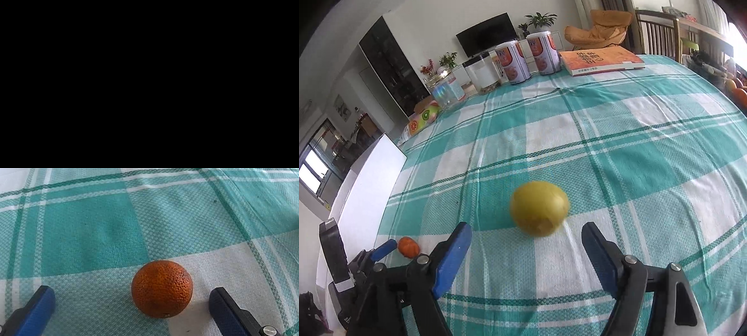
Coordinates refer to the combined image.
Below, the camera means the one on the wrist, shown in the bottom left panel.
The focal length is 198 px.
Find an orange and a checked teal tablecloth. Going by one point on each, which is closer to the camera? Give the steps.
Orange: at (162, 288), depth ≈ 9.1 cm
Checked teal tablecloth: at (132, 188), depth ≈ 17.1 cm
Compare the depths: 9.1 < 17.1
Answer: orange
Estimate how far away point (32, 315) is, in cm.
8.0
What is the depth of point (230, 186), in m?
0.17
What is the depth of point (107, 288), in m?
0.12
